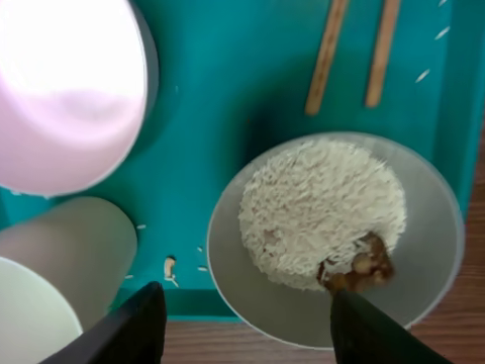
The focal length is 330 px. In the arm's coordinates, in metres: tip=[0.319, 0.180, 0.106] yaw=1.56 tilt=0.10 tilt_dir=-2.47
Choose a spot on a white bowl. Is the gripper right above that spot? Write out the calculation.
White bowl: at (41, 70)
Where the gripper would land: (259, 181)
Error right in the picture ~ -0.122 m
Error up in the picture ~ 0.061 m
Picture right, in the arm's axes = (cos(yaw), sin(yaw)) = (cos(1.56), sin(1.56)) = (0.011, 1.000)
Picture up, in the arm's axes = (-sin(yaw), cos(yaw)) = (-1.000, 0.011)
Move = error right * picture right + error up * picture up = -0.122 * (0.011, 1.000) + 0.061 * (-1.000, 0.011) = (-0.062, -0.121) m
Goal = tip + move = (0.319, 0.180) + (-0.062, -0.121) = (0.257, 0.059) m
Distance to move = sqrt((-0.062)**2 + (-0.121)**2) = 0.136 m
Lined up (within 0.02 m)? 0.136 >= 0.02, so no
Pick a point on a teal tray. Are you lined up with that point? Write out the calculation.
Teal tray: at (239, 44)
Where the gripper would land: (259, 181)
Error right in the picture ~ -0.012 m
Error up in the picture ~ 0.073 m
Picture right, in the arm's axes = (cos(yaw), sin(yaw)) = (cos(1.56), sin(1.56)) = (0.011, 1.000)
Picture up, in the arm's axes = (-sin(yaw), cos(yaw)) = (-1.000, 0.011)
Move = error right * picture right + error up * picture up = -0.012 * (0.011, 1.000) + 0.073 * (-1.000, 0.011) = (-0.073, -0.011) m
Goal = tip + move = (0.319, 0.180) + (-0.073, -0.011) = (0.246, 0.169) m
Distance to move = sqrt((-0.073)**2 + (-0.011)**2) = 0.074 m
Lined up (within 0.02 m)? 0.074 >= 0.02, so no
